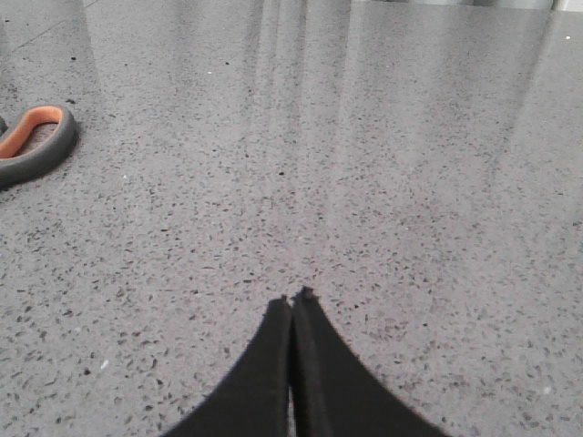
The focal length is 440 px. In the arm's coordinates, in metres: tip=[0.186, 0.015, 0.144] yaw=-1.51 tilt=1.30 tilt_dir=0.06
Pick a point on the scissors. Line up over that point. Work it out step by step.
Scissors: pixel (19, 167)
Where the gripper would land: (297, 409)
Gap right in the image: about -0.137 m
Gap up in the image: about 0.121 m
Image right, in the arm's axes = (cos(yaw), sin(yaw)) = (cos(-1.51), sin(-1.51)) = (0.061, -0.998)
Image up, in the arm's axes = (-sin(yaw), cos(yaw)) = (0.998, 0.061)
Move = gap right * image right + gap up * image up = -0.137 * (0.061, -0.998) + 0.121 * (0.998, 0.061) = (0.112, 0.144) m
Goal = tip + move = (0.186, 0.015) + (0.112, 0.144) = (0.298, 0.159) m
Distance to move = sqrt(0.112^2 + 0.144^2) = 0.182 m
Lined up before the move (within 0.02 m)? 0.182 >= 0.02, so no
